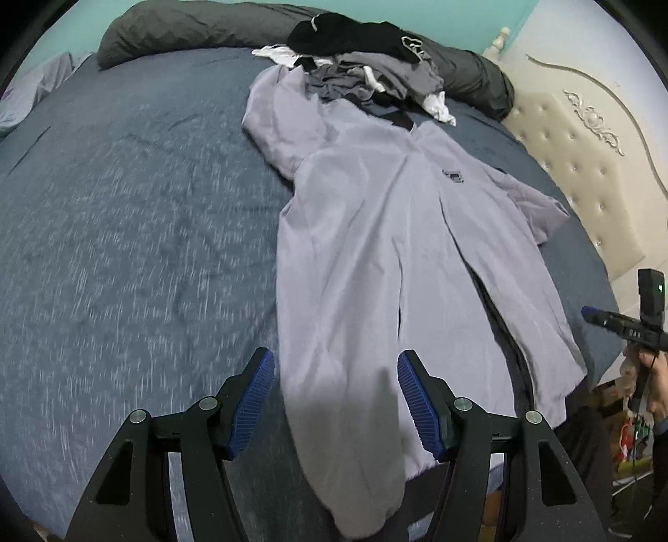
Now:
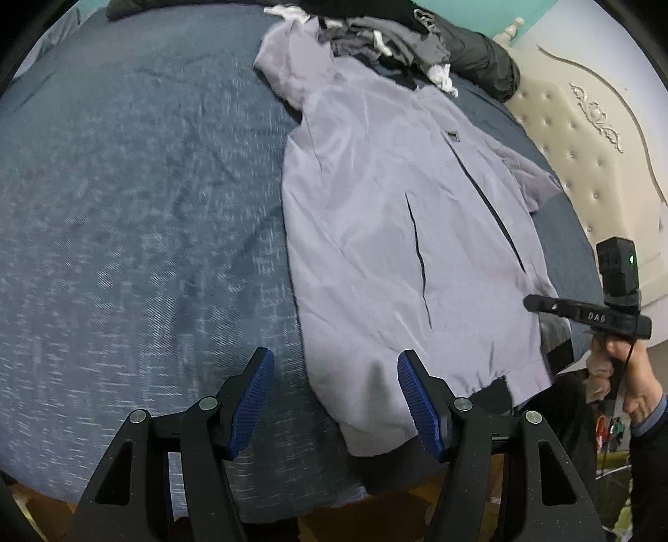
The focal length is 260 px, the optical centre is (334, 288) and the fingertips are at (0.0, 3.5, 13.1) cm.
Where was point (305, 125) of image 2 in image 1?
[297, 202]
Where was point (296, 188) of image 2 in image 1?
[288, 282]
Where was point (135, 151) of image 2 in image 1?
[129, 241]
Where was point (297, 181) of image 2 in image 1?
[289, 274]
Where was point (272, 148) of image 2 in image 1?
[266, 228]
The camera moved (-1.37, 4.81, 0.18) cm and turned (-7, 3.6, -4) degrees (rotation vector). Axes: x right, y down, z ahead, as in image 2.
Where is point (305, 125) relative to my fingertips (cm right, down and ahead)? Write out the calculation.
Same point in image 1: (297, 202)
Lens distortion: too large to triangulate
Depth ≈ 21.1 cm
Right of the camera ≈ -2.8 cm
Down from the camera ≈ -15.6 cm
From the fingertips = (right, down, depth) - fingertips = (-2.8, -15.6, 21.1) - (0.0, 3.5, 13.1) = (-2.8, -19.1, 8.0) cm
Would closing now pinch that exact spot? no
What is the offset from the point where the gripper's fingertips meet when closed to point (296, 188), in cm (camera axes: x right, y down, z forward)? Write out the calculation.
Same point in image 1: (288, 282)
Lens distortion: too large to triangulate
Depth ≈ 19.2 cm
Right of the camera ≈ -3.0 cm
Down from the camera ≈ -7.9 cm
From the fingertips = (right, down, depth) - fingertips = (-3.0, -7.9, 19.2) - (0.0, 3.5, 13.1) = (-3.0, -11.4, 6.1) cm
Would closing now pinch that exact spot? no
